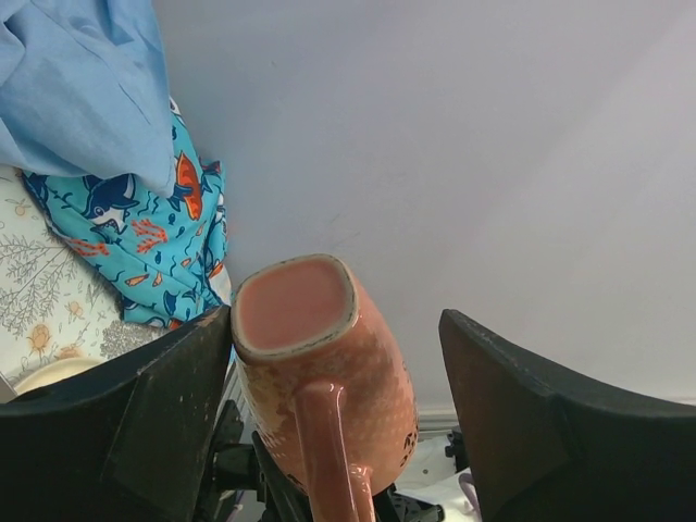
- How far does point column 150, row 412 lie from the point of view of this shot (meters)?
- about 0.086m
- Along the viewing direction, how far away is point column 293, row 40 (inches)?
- about 22.7in
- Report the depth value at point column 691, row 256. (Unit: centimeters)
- about 67.2cm
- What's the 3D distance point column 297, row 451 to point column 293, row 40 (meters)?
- about 0.569m
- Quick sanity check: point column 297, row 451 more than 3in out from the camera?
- yes
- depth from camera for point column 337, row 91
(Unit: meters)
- about 0.608m
